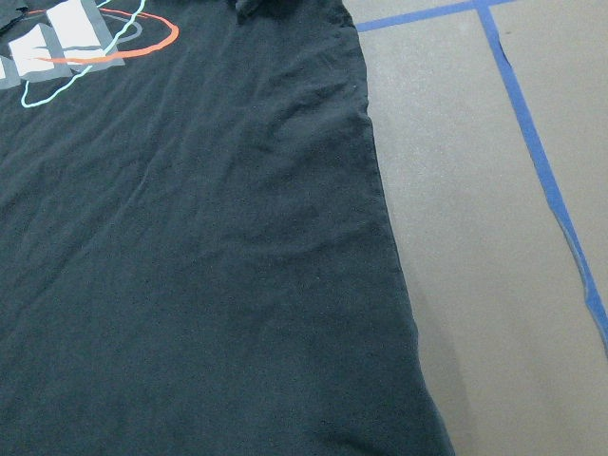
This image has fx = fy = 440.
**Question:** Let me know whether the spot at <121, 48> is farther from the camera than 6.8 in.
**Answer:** Yes

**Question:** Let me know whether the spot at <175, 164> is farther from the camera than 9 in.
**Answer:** Yes

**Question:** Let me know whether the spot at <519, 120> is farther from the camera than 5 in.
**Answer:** Yes

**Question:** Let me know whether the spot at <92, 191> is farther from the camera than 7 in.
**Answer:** Yes

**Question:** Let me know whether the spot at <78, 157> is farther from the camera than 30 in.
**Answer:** No

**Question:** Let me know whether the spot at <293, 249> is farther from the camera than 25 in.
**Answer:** No

